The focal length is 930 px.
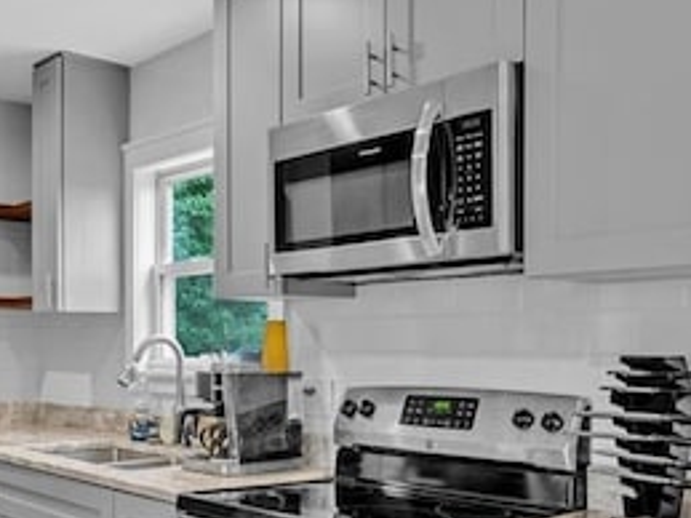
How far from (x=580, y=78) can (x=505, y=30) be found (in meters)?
0.24

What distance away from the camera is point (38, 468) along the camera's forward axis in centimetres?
291

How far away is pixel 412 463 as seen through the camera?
8.22ft

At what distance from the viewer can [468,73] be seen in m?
2.15

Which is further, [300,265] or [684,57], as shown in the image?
[300,265]

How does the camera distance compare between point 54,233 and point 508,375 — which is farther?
point 54,233

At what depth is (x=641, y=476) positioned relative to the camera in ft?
6.45

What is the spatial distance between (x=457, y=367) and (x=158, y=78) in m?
1.94

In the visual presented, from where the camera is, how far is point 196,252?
377 centimetres

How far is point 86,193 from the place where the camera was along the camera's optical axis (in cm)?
383

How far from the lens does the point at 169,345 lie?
3408 mm

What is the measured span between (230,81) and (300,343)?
2.80 feet

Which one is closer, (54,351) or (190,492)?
(190,492)

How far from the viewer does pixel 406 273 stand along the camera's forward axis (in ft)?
8.23

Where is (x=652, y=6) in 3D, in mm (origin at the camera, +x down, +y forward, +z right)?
(-474, 1886, 579)

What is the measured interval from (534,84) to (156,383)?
2.19 meters

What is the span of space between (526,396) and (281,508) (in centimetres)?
67

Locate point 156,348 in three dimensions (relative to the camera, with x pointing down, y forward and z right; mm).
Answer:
(369, 3763, -781)

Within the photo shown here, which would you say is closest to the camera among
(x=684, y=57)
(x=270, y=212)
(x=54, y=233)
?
(x=684, y=57)

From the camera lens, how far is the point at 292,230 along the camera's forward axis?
257cm

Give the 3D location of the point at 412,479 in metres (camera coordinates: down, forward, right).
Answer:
(0.59, 2.49, 0.18)

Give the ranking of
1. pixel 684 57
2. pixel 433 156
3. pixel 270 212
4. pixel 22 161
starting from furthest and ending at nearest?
pixel 22 161 → pixel 270 212 → pixel 433 156 → pixel 684 57

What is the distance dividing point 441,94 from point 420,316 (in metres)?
0.74
